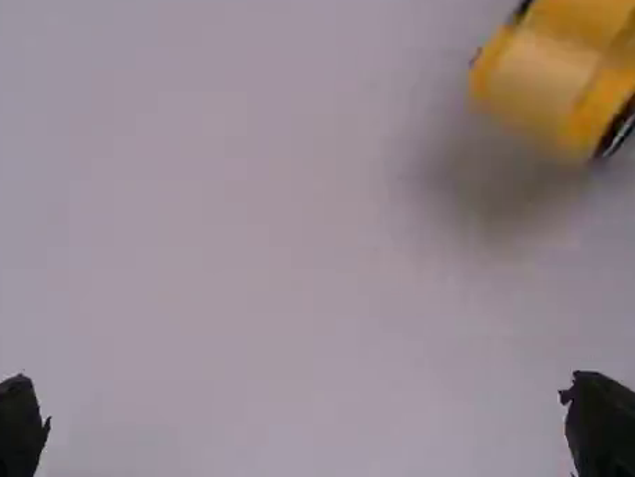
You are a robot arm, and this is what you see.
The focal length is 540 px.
Looking through the camera, the dark wheel @ (617,131) is about 19.3 cm away.
Given the spot at (487,365) and the spot at (427,78), the farther one from the lens is the spot at (427,78).
The range from the camera to the spot at (133,302) is 20.2 cm.
